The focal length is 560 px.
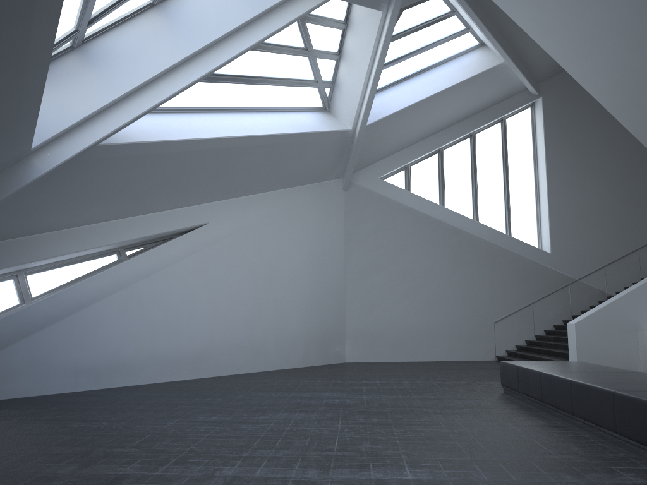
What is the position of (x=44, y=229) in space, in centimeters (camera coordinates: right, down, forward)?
(-518, -24, 1041)

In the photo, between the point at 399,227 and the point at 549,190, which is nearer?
the point at 399,227

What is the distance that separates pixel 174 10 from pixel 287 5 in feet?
7.53

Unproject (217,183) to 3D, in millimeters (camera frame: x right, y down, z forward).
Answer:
(-2550, -1423, 13500)

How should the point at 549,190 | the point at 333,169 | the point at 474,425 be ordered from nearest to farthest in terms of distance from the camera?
the point at 474,425
the point at 333,169
the point at 549,190

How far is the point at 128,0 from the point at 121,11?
561 mm

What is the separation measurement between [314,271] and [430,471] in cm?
1205

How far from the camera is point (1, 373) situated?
929cm

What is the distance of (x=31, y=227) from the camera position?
10149 mm

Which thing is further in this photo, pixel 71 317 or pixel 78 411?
pixel 71 317

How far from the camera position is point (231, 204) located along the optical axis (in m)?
14.3

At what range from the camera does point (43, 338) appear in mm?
9916

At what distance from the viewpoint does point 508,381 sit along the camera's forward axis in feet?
32.5

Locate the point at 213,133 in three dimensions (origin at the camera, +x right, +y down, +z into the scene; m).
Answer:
(-2.43, -2.41, 12.40)

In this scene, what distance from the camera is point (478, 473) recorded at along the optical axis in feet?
15.8

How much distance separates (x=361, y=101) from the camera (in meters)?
16.0

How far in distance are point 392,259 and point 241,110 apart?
293 inches

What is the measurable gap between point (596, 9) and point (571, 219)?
1129 centimetres

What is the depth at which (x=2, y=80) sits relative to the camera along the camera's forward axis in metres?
5.46

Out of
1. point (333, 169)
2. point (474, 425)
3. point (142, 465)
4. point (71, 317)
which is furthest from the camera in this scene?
point (333, 169)

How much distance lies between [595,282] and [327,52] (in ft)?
42.0

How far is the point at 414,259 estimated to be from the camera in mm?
18791

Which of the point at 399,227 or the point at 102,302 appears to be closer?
the point at 102,302
